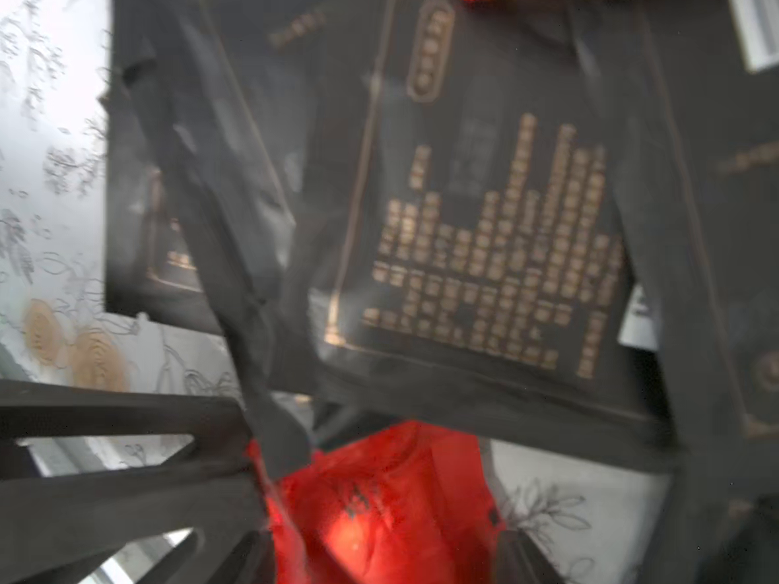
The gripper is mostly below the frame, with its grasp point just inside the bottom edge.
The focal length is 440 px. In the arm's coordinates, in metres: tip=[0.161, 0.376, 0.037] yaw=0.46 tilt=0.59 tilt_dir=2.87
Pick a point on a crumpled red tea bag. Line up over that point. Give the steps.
Crumpled red tea bag: at (373, 565)
Where the gripper would land: (403, 536)
Error right in the image ≈ -0.007 m
Error up in the image ≈ -0.007 m
Image right, in the arm's axes = (cos(yaw), sin(yaw)) = (cos(0.46), sin(0.46)) = (0.896, 0.444)
Image up, in the arm's axes = (-sin(yaw), cos(yaw)) = (-0.444, 0.896)
Move = error right * image right + error up * image up = -0.007 * (0.896, 0.444) + (-0.007) * (-0.444, 0.896) = (-0.003, -0.009) m
New position = tip + move = (0.161, 0.376) + (-0.003, -0.009) = (0.158, 0.367) m
Length of the move = sqrt((-0.003)^2 + (-0.009)^2) = 0.009 m
Lined up before moving (within 0.02 m)? 0.009 < 0.02, so yes
